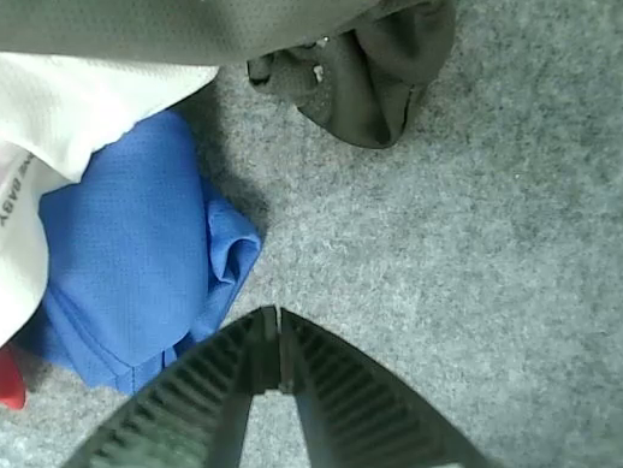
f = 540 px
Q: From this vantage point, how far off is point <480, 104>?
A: The depth is 17.7 cm.
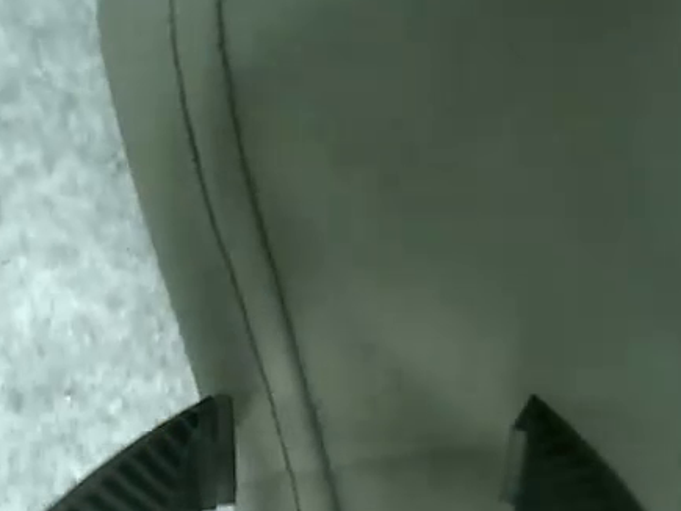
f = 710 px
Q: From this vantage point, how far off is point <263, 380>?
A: The depth is 12.8 cm.
